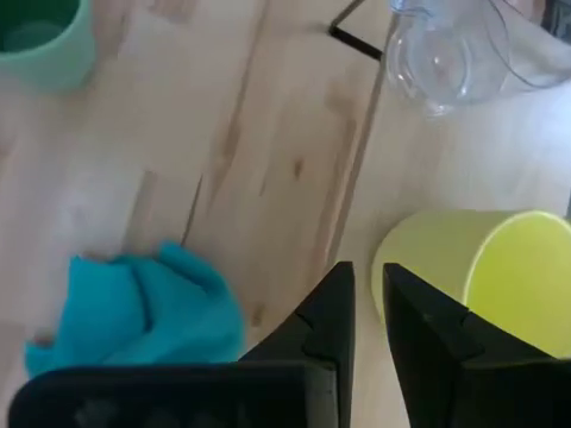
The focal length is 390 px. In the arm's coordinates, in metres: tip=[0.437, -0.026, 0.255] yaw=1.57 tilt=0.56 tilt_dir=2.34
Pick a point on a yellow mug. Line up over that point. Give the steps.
Yellow mug: pixel (502, 259)
Spot straight below the gripper: (233, 237)
Offset right in the image ~ 0.114 m
Offset up in the image ~ -0.005 m
Image right, in the arm's axes = (cos(yaw), sin(yaw)) = (cos(1.57), sin(1.57)) = (0.001, 1.000)
Image up, in the arm's axes = (-sin(yaw), cos(yaw)) = (-1.000, 0.001)
Move = offset right * image right + offset up * image up = 0.114 * (0.001, 1.000) + (-0.005) * (-1.000, 0.001) = (0.005, 0.114) m
Target = tip + move = (0.437, -0.026) + (0.005, 0.114) = (0.442, 0.088) m
Distance to move = sqrt(0.005**2 + 0.114**2) = 0.114 m
Lined up already (within 0.02 m)? 0.114 >= 0.02, so no
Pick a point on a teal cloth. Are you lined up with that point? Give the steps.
Teal cloth: pixel (150, 310)
Spot straight below the gripper: (233, 237)
Offset right in the image ~ -0.066 m
Offset up in the image ~ -0.053 m
Image right, in the arm's axes = (cos(yaw), sin(yaw)) = (cos(1.57), sin(1.57)) = (0.001, 1.000)
Image up, in the arm's axes = (-sin(yaw), cos(yaw)) = (-1.000, 0.001)
Move = offset right * image right + offset up * image up = -0.066 * (0.001, 1.000) + (-0.053) * (-1.000, 0.001) = (0.053, -0.066) m
Target = tip + move = (0.437, -0.026) + (0.053, -0.066) = (0.490, -0.092) m
Distance to move = sqrt(0.053**2 + (-0.066)**2) = 0.085 m
Lined up (within 0.02 m)? 0.085 >= 0.02, so no
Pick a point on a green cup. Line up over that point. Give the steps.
Green cup: pixel (26, 36)
Spot straight below the gripper: (233, 237)
Offset right in the image ~ -0.152 m
Offset up in the image ~ 0.150 m
Image right, in the arm's axes = (cos(yaw), sin(yaw)) = (cos(1.57), sin(1.57)) = (0.001, 1.000)
Image up, in the arm's axes = (-sin(yaw), cos(yaw)) = (-1.000, 0.001)
Move = offset right * image right + offset up * image up = -0.152 * (0.001, 1.000) + 0.150 * (-1.000, 0.001) = (-0.150, -0.152) m
Target = tip + move = (0.437, -0.026) + (-0.150, -0.152) = (0.287, -0.178) m
Distance to move = sqrt((-0.150)**2 + (-0.152)**2) = 0.214 m
Lined up already (within 0.02 m)? 0.214 >= 0.02, so no
